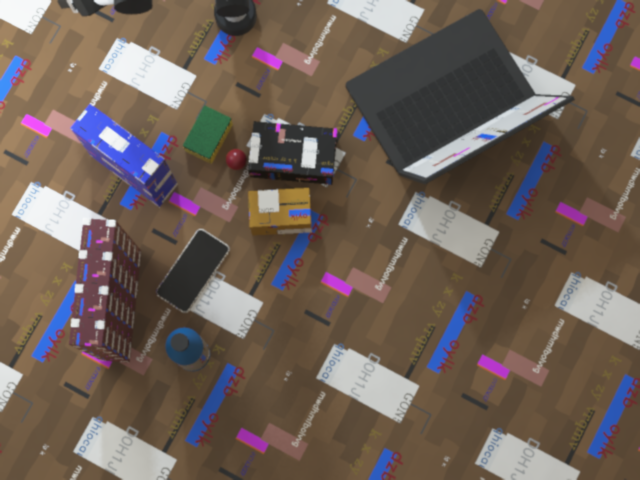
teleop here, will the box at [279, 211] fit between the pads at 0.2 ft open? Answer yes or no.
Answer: No
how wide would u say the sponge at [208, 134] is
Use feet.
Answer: ~0.2 ft
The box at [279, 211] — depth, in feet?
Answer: ~7.3 ft
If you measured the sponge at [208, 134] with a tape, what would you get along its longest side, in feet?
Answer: ~0.3 ft
